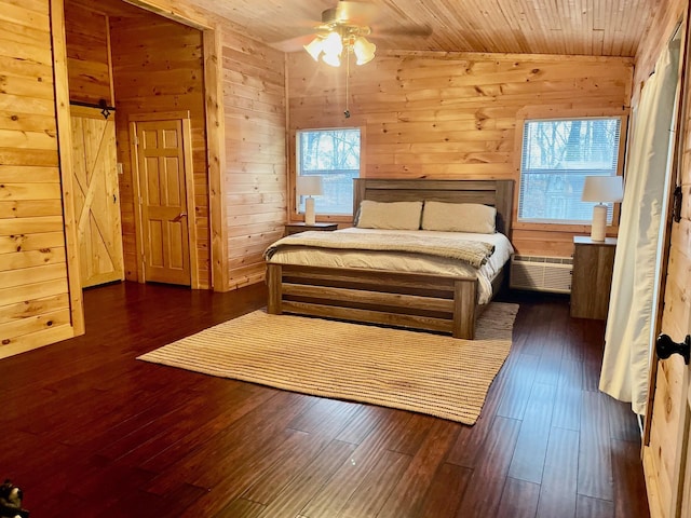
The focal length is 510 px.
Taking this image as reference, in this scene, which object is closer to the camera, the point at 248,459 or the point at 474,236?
the point at 248,459

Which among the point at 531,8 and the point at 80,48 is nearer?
the point at 531,8

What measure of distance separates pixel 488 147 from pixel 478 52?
1.00 meters

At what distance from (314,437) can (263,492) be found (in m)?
0.47

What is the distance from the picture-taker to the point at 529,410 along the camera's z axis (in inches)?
107

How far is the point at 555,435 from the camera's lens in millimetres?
2451

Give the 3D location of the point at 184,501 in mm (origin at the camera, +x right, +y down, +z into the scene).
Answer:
(-609, 915, 1928)

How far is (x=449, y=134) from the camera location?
574cm

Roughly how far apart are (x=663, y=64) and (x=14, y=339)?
13.8 feet

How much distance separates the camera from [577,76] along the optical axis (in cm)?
514

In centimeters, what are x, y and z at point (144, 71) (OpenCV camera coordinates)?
(-221, -206, 561)

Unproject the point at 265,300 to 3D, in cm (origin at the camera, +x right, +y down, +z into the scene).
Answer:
(-81, 42, 514)

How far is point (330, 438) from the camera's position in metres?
2.42

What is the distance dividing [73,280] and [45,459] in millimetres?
1945

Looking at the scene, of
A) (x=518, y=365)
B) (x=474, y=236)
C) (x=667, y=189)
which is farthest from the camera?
(x=474, y=236)

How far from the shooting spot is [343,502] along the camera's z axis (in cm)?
194

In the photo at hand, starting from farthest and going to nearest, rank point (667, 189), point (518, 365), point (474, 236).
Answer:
1. point (474, 236)
2. point (518, 365)
3. point (667, 189)

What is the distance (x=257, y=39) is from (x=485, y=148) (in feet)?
9.21

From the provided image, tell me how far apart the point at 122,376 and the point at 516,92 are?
463 centimetres

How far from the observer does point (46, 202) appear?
3.66m

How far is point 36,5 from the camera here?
3.47 metres

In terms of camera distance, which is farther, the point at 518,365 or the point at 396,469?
the point at 518,365

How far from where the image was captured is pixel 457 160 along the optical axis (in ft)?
18.9
